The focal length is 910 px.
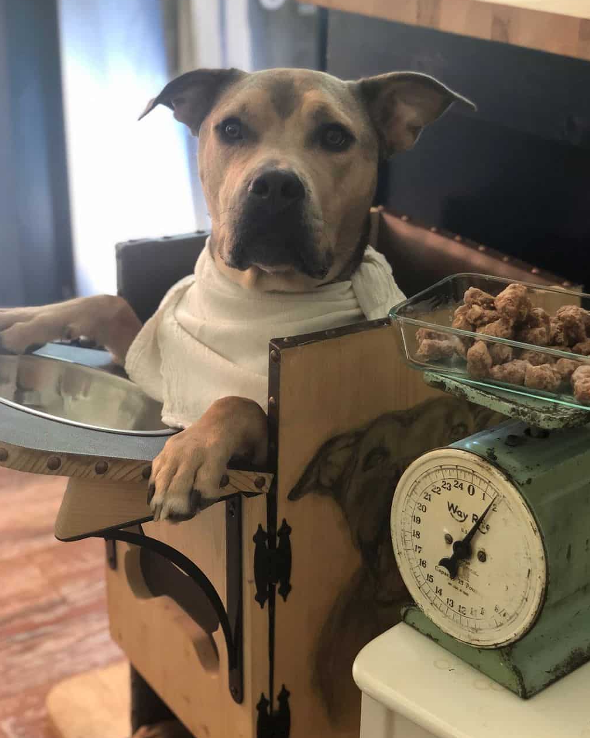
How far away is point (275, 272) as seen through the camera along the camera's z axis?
1.19 metres

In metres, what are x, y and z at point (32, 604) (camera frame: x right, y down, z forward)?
(-0.59, 0.52, 2.05)

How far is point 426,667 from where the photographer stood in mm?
926

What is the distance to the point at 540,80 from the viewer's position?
1.30 m

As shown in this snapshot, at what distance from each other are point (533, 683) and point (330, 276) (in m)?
0.60

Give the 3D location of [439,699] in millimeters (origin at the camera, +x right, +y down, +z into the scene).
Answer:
(139, 318, 880)

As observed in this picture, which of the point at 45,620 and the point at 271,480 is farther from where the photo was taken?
the point at 45,620

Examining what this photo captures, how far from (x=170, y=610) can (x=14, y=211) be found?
6.05ft

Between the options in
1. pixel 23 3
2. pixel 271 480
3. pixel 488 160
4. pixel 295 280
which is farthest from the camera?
pixel 23 3

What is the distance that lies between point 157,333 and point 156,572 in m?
0.41

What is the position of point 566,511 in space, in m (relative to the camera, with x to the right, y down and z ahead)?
(0.26, 0.13, 0.87)

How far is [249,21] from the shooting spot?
264 cm

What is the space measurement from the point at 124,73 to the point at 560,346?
7.25 ft

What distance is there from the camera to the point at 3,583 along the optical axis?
2105 mm

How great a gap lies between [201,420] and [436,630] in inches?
13.3

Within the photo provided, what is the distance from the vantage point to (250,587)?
1.08 m

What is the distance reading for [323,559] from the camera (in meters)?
1.12

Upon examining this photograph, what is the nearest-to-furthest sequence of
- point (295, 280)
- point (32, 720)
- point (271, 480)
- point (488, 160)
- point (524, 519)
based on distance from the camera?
point (524, 519) → point (271, 480) → point (295, 280) → point (488, 160) → point (32, 720)

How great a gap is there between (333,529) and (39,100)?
213 cm

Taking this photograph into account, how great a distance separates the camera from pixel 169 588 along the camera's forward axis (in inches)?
57.0

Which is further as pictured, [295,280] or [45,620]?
[45,620]

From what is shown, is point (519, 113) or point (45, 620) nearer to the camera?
point (519, 113)

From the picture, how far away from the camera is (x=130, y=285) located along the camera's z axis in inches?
57.2
